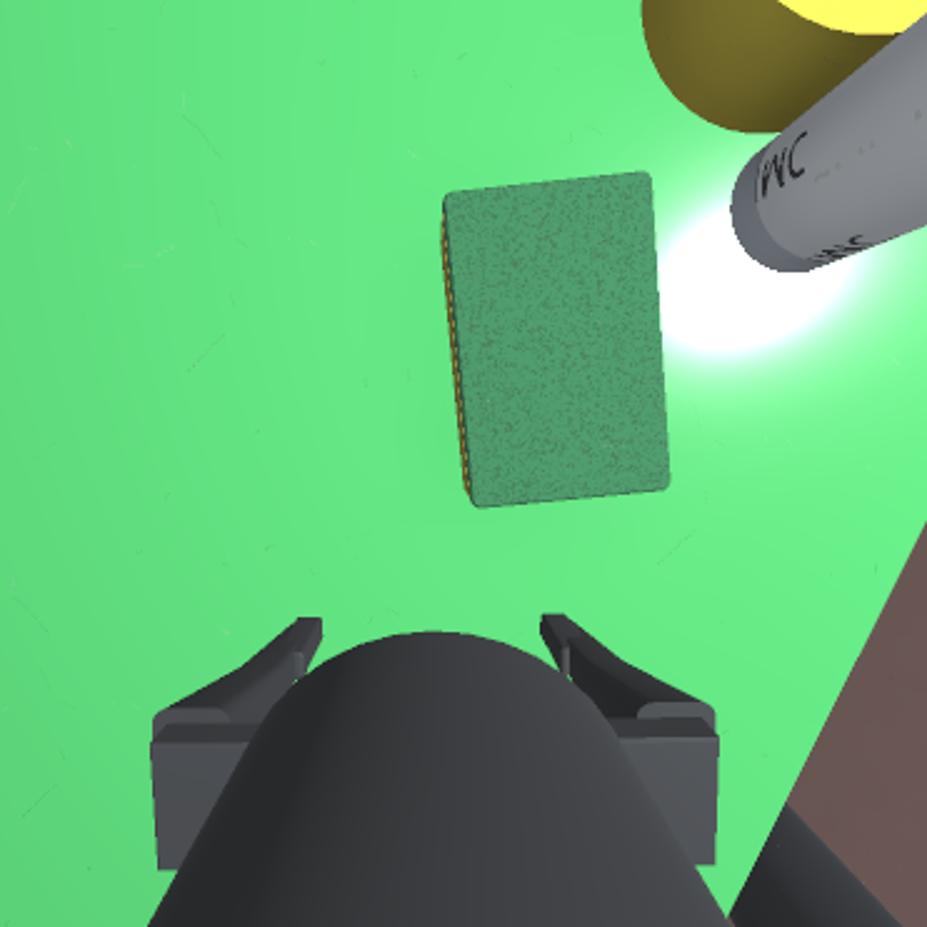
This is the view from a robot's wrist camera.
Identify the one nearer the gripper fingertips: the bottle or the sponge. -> sponge
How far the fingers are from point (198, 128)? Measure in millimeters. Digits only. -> 203
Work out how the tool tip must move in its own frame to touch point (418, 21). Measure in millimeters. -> left 5 / up 211 / forward 58
